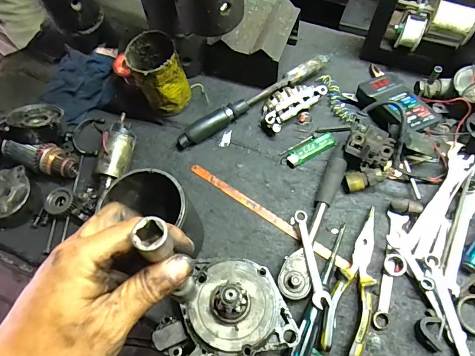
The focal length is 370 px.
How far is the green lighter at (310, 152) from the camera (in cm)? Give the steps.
Endpoints: (286, 162), (333, 136)
Physical size ≈ 8.3 cm
Size in the image = √((333 - 286)² + (162 - 136)²) = 54 px
Distance from the camera = focal length · physical size / size in the image = 370 · 8.3 / 54 = 56.9 cm
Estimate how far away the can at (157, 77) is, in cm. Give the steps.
Endpoints: (138, 34), (179, 113)
Physical size ≈ 14.0 cm
Size in the image = √((179 - 138)² + (113 - 34)²) = 89 px
Distance from the camera = focal length · physical size / size in the image = 370 · 14.0 / 89 = 58.2 cm
